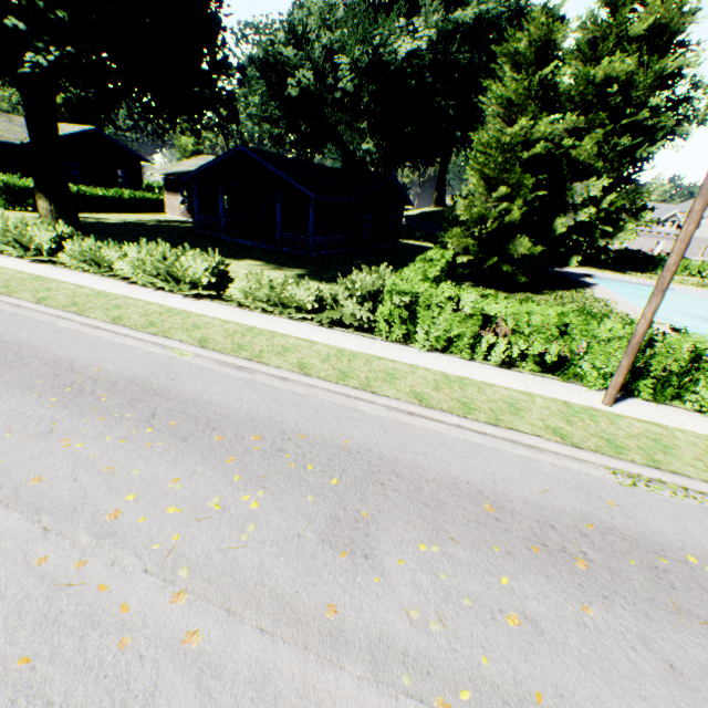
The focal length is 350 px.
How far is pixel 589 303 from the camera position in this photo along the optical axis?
19.0m

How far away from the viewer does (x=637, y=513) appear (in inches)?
204

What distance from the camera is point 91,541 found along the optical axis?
3.81 m

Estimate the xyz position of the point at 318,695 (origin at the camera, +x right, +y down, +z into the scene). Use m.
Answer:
(-0.29, 2.77, 2.87)

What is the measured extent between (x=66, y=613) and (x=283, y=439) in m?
3.10

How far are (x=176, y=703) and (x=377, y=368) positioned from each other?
6.41 meters

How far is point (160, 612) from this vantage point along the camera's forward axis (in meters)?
3.28

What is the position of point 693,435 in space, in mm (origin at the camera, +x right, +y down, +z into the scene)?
(6959, 1669, 7266)

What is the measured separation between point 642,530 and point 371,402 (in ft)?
14.9

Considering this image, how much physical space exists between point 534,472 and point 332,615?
3970mm

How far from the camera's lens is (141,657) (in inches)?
116

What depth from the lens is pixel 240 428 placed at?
232 inches

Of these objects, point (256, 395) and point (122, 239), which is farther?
point (122, 239)

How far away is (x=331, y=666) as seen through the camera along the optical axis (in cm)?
306

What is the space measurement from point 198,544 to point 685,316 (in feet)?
122

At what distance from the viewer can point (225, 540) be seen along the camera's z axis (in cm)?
401

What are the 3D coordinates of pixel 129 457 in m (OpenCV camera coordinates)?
(-3.16, 1.46, 5.00)

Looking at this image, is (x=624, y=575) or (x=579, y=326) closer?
(x=624, y=575)

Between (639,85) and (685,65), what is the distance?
638 centimetres

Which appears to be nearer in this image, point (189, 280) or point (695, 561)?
point (695, 561)

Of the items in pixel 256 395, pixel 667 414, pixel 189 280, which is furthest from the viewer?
pixel 189 280

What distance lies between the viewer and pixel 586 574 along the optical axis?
13.7ft

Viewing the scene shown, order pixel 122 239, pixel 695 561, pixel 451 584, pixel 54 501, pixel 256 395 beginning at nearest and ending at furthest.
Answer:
pixel 451 584 < pixel 54 501 < pixel 695 561 < pixel 256 395 < pixel 122 239
